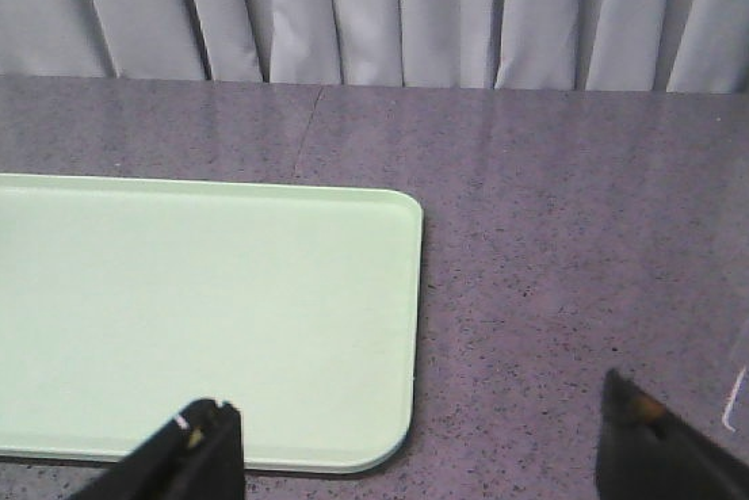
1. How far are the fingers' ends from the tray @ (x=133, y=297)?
36.9 cm.
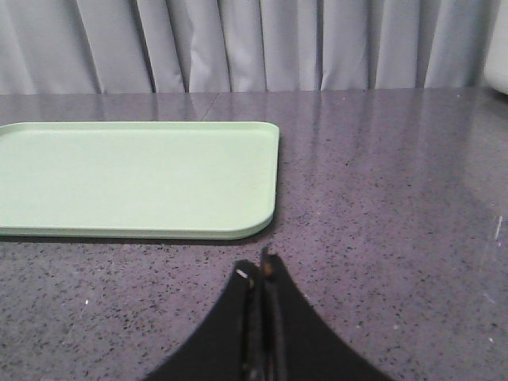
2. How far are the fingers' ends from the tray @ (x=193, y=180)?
27.4 cm.
